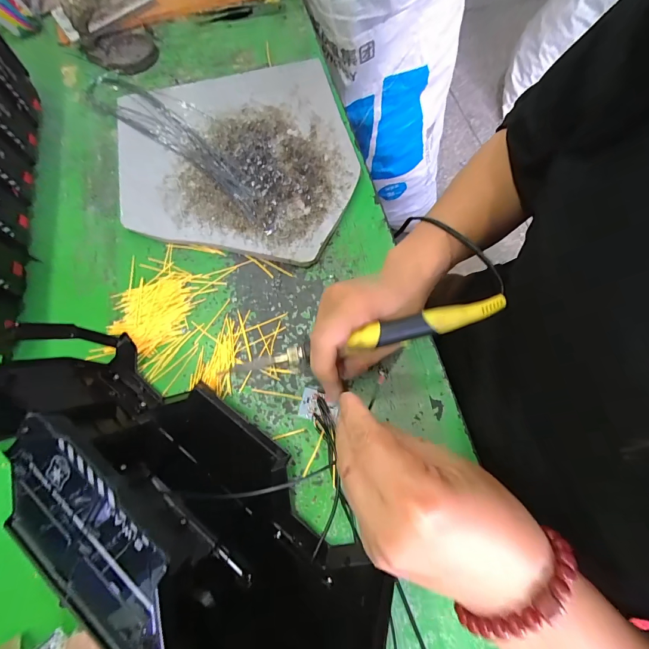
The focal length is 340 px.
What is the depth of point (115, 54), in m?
0.460
